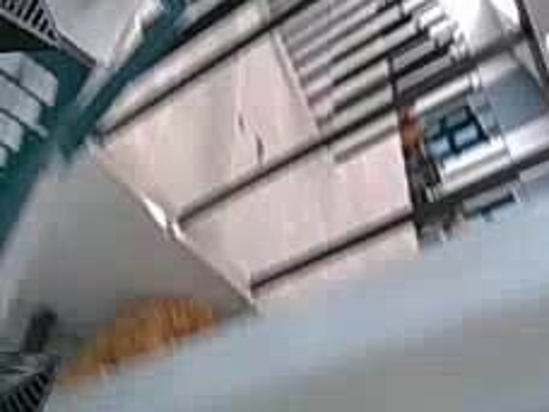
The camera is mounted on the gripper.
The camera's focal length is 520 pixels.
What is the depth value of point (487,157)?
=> 16.8 feet
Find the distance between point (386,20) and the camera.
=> 10.8 feet
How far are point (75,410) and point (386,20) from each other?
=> 11.1 feet
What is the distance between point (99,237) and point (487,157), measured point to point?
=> 15.4 feet
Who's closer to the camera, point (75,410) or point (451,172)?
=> point (75,410)
